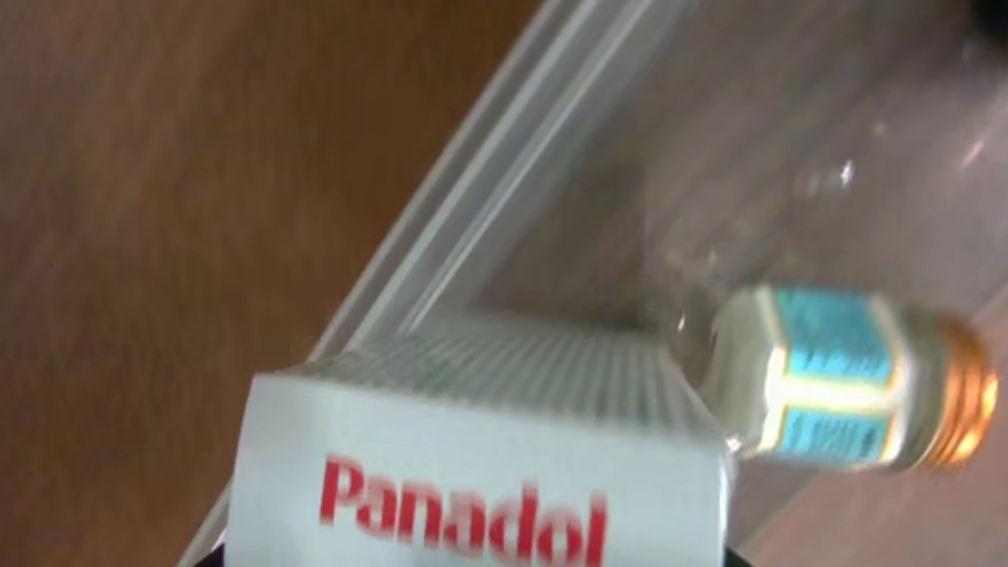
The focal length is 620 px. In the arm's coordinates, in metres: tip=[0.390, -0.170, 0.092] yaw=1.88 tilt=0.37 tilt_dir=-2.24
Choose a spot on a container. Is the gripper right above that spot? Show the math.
Container: pixel (852, 382)
Where the gripper would land: (539, 374)
Offset right in the picture ≈ 0.073 m
Offset up in the picture ≈ 0.012 m
Picture right, in the arm's axes = (cos(yaw), sin(yaw)) = (cos(1.88), sin(1.88)) = (-0.304, 0.953)
Picture up, in the arm's axes = (-sin(yaw), cos(yaw)) = (-0.953, -0.304)
Move = offset right × picture right + offset up × picture up = 0.073 × (-0.304, 0.953) + 0.012 × (-0.953, -0.304) = (-0.034, 0.066) m
Target = tip + move = (0.390, -0.170) + (-0.034, 0.066) = (0.356, -0.104) m
Distance to move = √((-0.034)² + 0.066²) = 0.074 m
Lined up (within 0.02 m)? 0.074 ≥ 0.02, so no
